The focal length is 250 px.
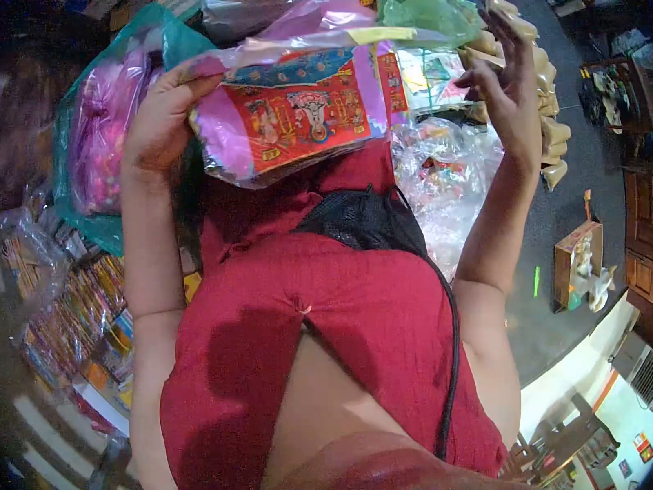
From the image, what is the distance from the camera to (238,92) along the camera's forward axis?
20.1cm

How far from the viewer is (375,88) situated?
315 mm

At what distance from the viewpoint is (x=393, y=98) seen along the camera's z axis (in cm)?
60.1

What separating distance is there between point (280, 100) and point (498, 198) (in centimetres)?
26.7

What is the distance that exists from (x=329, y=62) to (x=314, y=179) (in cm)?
17.3

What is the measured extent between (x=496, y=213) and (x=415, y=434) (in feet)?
0.836

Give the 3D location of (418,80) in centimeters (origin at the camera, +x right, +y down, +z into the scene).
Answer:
(26.6, -48.7, 58.6)

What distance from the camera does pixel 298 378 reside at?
146 millimetres

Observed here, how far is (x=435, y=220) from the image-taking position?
1.690 ft

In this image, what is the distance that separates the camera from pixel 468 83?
0.189 m

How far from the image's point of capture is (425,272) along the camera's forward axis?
21.1 cm

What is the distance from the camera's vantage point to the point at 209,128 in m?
0.188

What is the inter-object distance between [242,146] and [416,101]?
24.01 inches

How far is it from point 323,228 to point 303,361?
20.0 centimetres

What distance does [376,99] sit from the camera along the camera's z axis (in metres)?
0.320

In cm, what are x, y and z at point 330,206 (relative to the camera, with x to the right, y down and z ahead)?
(0.6, -5.3, 34.7)

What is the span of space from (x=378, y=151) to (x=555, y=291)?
1.262m

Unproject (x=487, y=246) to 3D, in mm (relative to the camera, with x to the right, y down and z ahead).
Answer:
(205, 1, 273)
